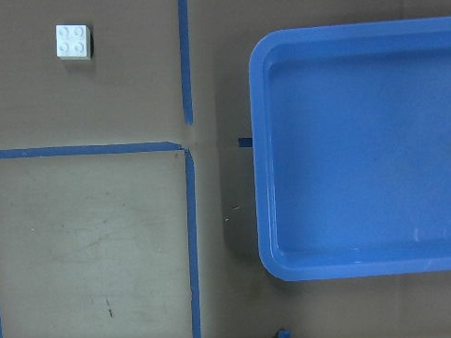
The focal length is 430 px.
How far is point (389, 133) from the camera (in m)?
0.481
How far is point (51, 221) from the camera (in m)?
0.506
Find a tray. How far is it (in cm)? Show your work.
Position in the image: (367, 109)
Edges: (364, 24), (379, 274)
Size in pixels = sqrt((379 - 364)^2 + (274 - 24)^2) = 250 px
Actual size: about 26.6 cm
Depth = focal length * actual size / size in pixels = 430 * 26.6 / 250 = 45.8 cm
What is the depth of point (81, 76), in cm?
48.5
